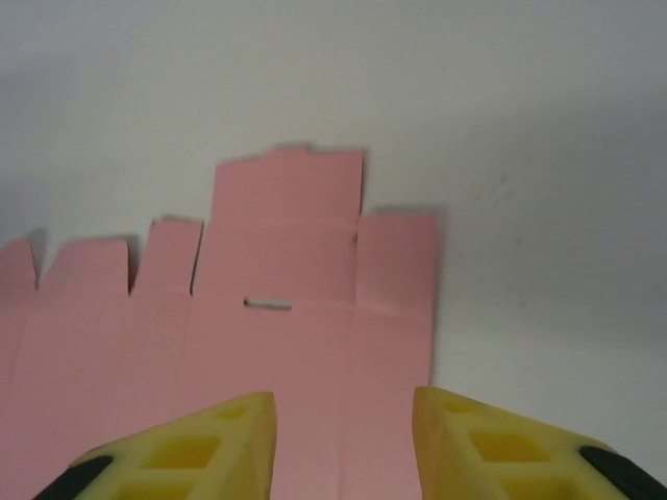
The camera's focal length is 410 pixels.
The distance between the camera and the spot at 548,244 comes out to 0.168 m.
The straight-line distance between the spot at 133,366 and the spot at 142,89 is 0.186 m.
The real-world distance between the spot at 552,405 and the spot at 549,193 is approximately 0.086 m.
The spot at 454,450 lies at roughly 0.064 m from the camera.
